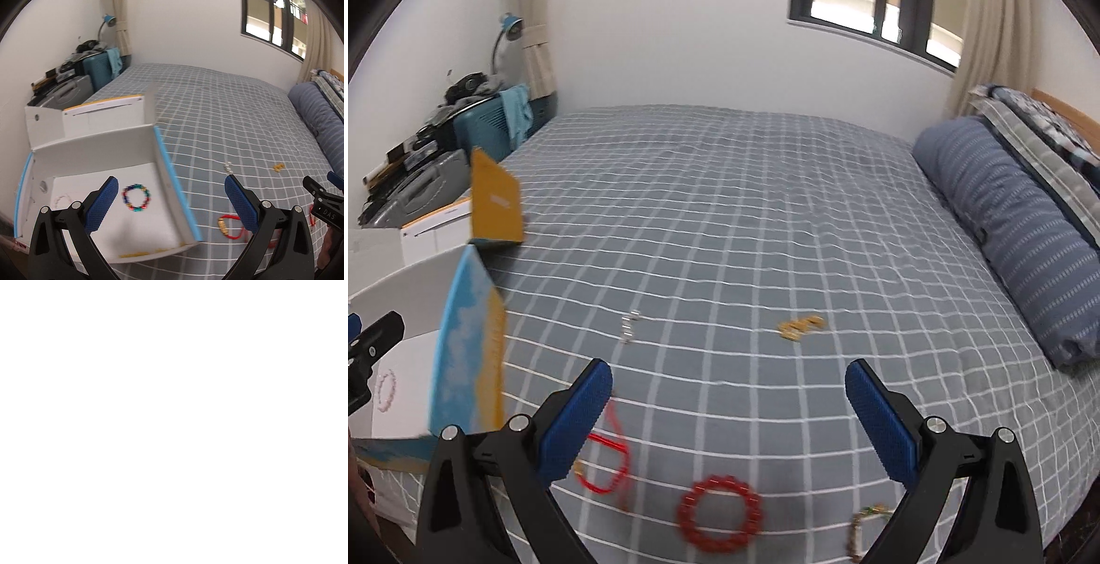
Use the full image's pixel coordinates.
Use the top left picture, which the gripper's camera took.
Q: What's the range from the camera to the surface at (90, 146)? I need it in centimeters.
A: ~25.2 centimeters
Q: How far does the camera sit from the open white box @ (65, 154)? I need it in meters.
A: ~0.238 meters
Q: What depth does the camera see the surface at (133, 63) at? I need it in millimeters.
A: ~1085 millimeters
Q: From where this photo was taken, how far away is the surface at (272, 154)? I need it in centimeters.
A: ~37.5 centimeters
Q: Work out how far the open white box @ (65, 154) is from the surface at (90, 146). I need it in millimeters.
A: ~80 millimeters
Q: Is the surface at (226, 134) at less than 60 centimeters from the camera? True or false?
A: true
